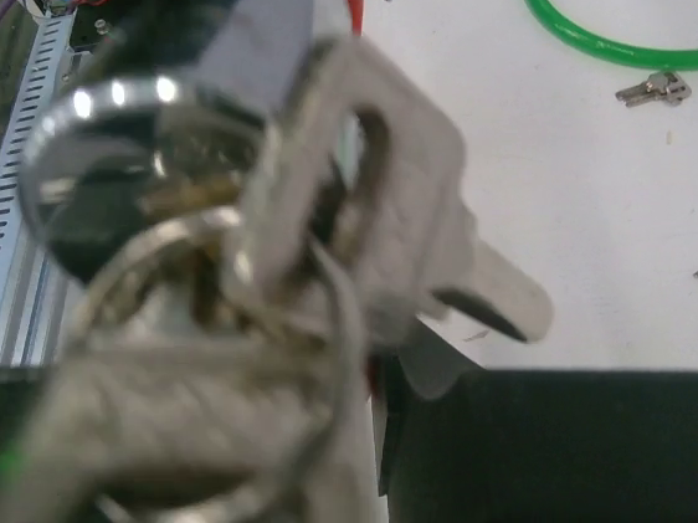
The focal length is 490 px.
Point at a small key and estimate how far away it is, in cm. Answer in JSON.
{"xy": [666, 87], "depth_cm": 31.6}
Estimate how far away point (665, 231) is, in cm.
28.6
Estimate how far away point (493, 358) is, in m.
0.272
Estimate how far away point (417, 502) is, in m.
0.062
